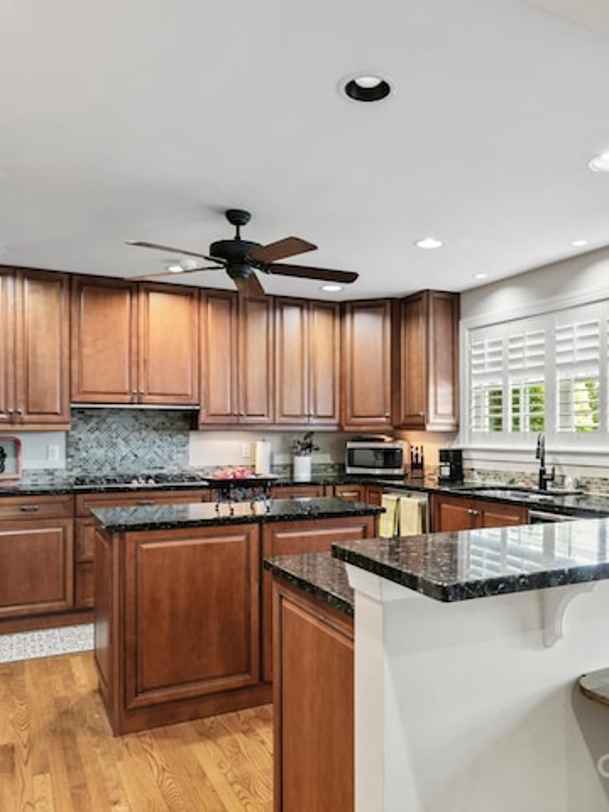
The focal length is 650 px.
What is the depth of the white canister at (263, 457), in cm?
567.2
